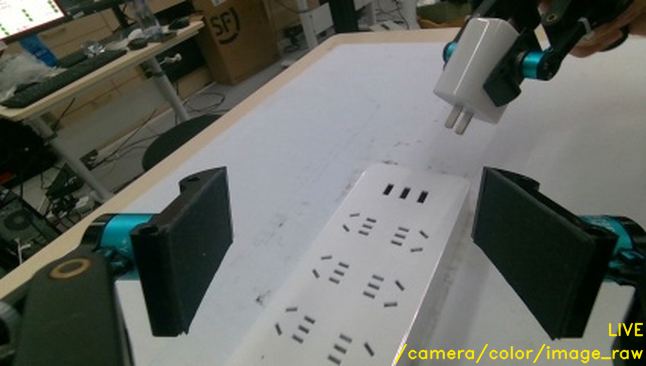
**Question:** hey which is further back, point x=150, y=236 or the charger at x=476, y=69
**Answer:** The charger at x=476, y=69.

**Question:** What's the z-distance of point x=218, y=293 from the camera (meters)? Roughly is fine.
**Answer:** 0.27 m.

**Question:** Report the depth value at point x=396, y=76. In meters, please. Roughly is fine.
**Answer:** 0.48 m.

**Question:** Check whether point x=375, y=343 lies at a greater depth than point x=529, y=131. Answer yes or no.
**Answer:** No.

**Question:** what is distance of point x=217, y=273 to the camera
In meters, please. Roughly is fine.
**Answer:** 0.28 m.

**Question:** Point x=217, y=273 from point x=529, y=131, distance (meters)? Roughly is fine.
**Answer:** 0.32 m.

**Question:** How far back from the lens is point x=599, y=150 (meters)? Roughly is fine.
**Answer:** 0.28 m.

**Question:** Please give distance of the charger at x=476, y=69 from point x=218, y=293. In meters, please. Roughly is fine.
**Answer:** 0.24 m.

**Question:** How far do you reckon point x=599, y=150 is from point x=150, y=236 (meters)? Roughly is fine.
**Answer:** 0.35 m.

